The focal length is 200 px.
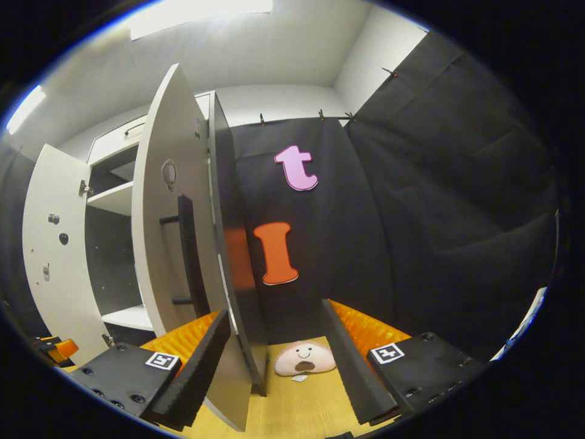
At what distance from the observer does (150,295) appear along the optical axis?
13.0 cm

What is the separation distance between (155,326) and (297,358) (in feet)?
1.874

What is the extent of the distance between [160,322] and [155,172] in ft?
0.597

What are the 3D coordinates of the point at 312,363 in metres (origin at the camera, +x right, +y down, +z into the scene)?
(0.086, 0.532, 0.472)

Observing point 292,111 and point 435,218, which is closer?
point 435,218

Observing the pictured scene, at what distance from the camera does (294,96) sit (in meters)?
1.657

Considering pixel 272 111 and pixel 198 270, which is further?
pixel 272 111

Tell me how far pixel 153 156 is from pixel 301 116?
1.710 m

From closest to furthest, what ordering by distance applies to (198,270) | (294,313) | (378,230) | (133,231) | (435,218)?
(133,231) < (198,270) < (435,218) < (294,313) < (378,230)

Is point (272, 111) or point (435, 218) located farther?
point (272, 111)

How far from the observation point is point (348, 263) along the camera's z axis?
850mm

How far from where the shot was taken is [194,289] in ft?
0.532

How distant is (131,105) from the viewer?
116.8 cm

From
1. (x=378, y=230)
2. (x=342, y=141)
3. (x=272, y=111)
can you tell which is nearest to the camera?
(x=378, y=230)

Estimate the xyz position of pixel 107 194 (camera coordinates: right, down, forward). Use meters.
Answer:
(-0.561, -0.096, 0.390)

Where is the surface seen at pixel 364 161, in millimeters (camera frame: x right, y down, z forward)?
(413, -367, 1011)

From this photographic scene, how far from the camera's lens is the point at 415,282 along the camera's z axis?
735 millimetres

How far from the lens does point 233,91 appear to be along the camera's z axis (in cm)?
160.3

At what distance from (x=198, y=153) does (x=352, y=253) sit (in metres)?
0.773

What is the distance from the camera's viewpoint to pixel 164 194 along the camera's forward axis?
19.6 centimetres

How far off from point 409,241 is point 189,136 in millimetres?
935

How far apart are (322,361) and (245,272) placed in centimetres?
43.3

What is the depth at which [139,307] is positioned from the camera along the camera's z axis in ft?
1.745
